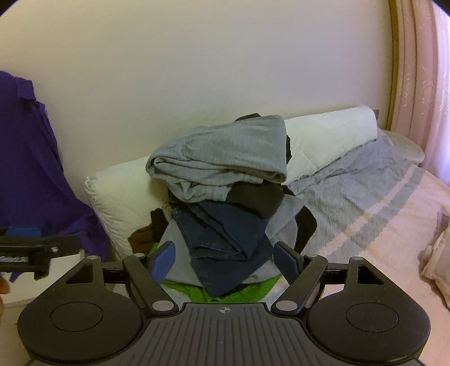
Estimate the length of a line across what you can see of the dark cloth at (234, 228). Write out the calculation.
Real size ≈ 19.5 cm
Opposite edges: (187, 247), (261, 219)
Apparent size = √((261 - 187)² + (247 - 219)²) = 79 px
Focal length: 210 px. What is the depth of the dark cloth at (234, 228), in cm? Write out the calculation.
Depth = focal length × real size / apparent size = 210 × 19.5 / 79 = 51.8 cm
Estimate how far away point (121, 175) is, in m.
0.59
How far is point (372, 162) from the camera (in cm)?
82.5
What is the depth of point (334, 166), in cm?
82.1
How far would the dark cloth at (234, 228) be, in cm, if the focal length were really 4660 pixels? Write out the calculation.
Depth = focal length × real size / apparent size = 4660 × 19.5 / 79 = 1150.3 cm
